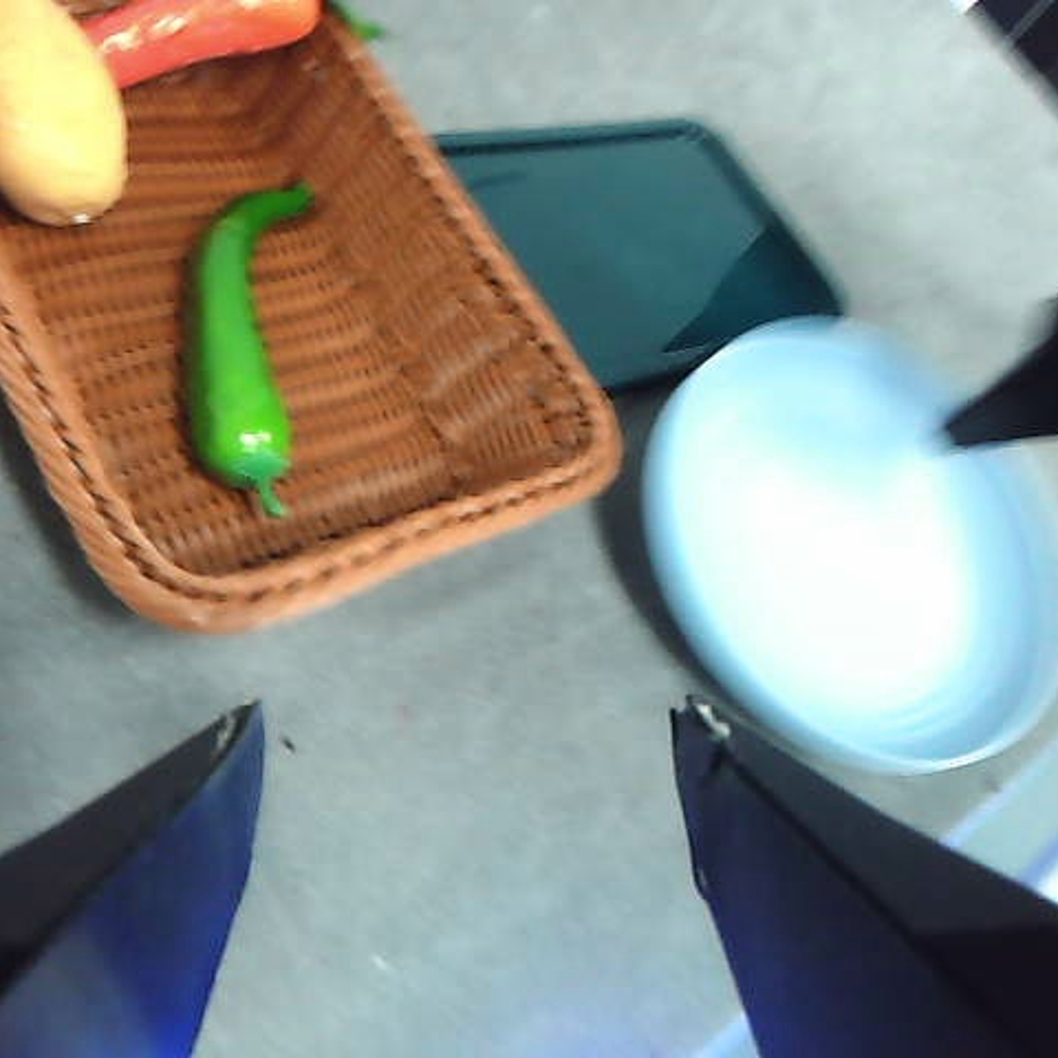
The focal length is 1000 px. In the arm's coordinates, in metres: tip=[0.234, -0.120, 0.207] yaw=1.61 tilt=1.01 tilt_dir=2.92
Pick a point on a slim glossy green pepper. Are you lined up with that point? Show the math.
Slim glossy green pepper: at (230, 353)
Spot straight below the gripper: (216, 994)
Gap right in the picture ~ -0.032 m
Gap up in the picture ~ 0.191 m
Picture right, in the arm's axes = (cos(yaw), sin(yaw)) = (cos(1.61), sin(1.61)) = (-0.039, 0.999)
Picture up, in the arm's axes = (-sin(yaw), cos(yaw)) = (-0.999, -0.039)
Move = gap right * picture right + gap up * picture up = -0.032 * (-0.039, 0.999) + 0.191 * (-0.999, -0.039) = (-0.190, -0.039) m
New position = tip + move = (0.234, -0.120) + (-0.190, -0.039) = (0.044, -0.159) m
Length of the move = sqrt((-0.190)**2 + (-0.039)**2) = 0.194 m
Lined up (within 0.02 m)? 0.194 >= 0.02, so no
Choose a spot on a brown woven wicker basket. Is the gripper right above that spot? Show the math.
Brown woven wicker basket: at (479, 331)
Spot straight below the gripper: (216, 994)
Gap right in the picture ~ 0.059 m
Gap up in the picture ~ 0.233 m
Picture right, in the arm's axes = (cos(yaw), sin(yaw)) = (cos(1.61), sin(1.61)) = (-0.039, 0.999)
Picture up, in the arm's axes = (-sin(yaw), cos(yaw)) = (-0.999, -0.039)
Move = gap right * picture right + gap up * picture up = 0.059 * (-0.039, 0.999) + 0.233 * (-0.999, -0.039) = (-0.235, 0.050) m
New position = tip + move = (0.234, -0.120) + (-0.235, 0.050) = (-0.001, -0.070) m
Length of the move = sqrt((-0.235)**2 + 0.050**2) = 0.240 m
Lined up (within 0.02 m)? 0.240 >= 0.02, so no
